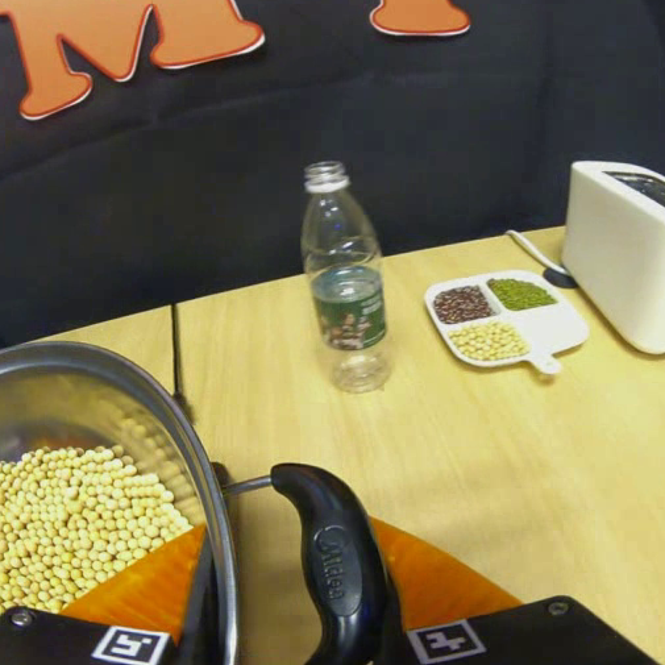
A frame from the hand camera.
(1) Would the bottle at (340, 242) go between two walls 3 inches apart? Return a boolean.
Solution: true
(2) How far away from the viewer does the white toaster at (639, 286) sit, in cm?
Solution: 28.8 centimeters
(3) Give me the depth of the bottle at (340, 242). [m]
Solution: 0.300 meters
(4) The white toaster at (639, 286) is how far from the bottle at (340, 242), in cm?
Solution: 29.5 centimeters
